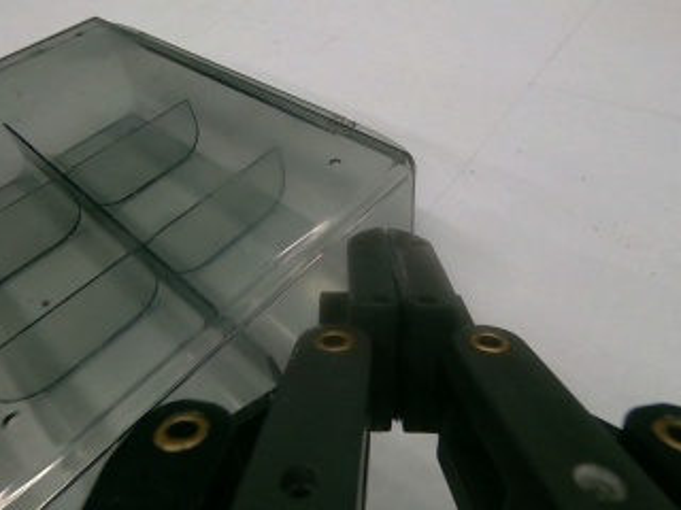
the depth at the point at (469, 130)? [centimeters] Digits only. 20.6
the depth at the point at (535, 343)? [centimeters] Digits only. 13.8
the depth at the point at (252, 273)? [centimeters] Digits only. 16.4
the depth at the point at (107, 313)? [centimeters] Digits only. 16.5
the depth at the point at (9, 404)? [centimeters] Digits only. 13.7
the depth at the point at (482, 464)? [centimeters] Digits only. 6.2
